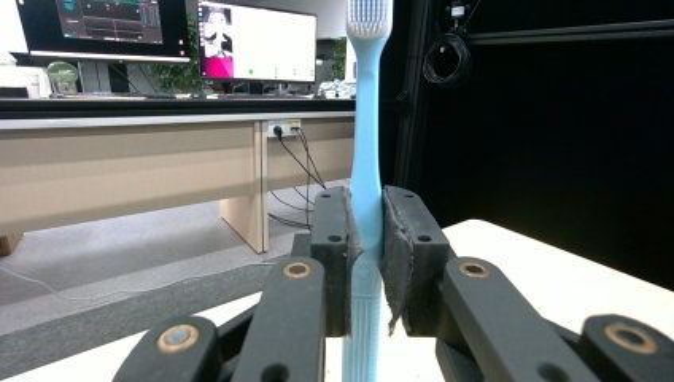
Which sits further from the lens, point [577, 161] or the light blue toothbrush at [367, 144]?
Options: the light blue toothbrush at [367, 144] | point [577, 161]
point [577, 161]
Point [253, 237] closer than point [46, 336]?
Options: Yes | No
No
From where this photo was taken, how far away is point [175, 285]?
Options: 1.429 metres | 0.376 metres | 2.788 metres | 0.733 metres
1.429 metres
